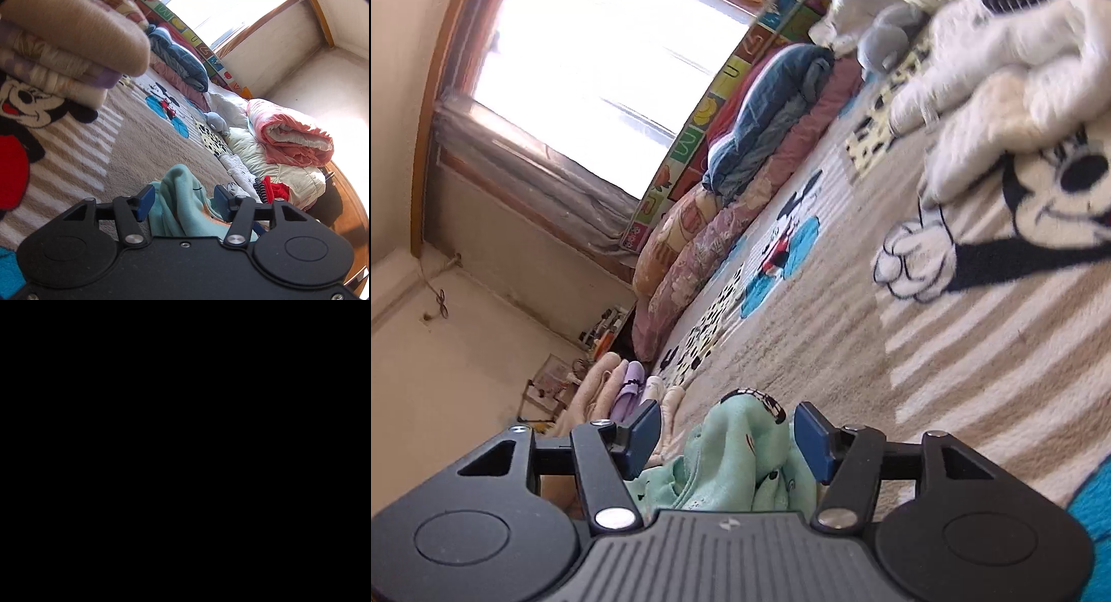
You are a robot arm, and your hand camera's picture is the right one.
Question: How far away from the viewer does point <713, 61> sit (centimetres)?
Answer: 139.1 cm

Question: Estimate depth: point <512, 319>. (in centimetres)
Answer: 207.0 cm

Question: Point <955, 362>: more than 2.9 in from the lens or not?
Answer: yep

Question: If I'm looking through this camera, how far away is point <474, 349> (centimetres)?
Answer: 177.5 cm

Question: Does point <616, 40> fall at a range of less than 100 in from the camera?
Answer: yep

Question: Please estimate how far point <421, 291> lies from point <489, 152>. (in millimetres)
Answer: 944 mm

